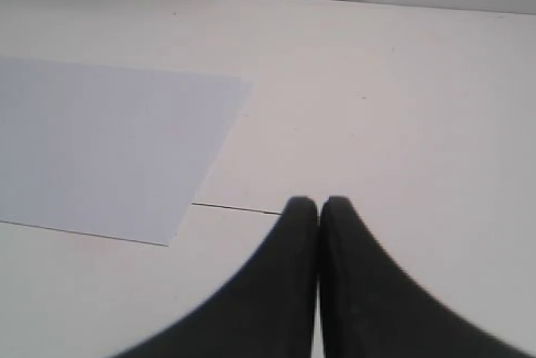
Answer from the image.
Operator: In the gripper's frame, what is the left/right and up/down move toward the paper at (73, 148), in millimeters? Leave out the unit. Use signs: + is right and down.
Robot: [-183, 102]
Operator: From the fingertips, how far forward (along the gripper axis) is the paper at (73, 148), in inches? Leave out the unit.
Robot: 11.4
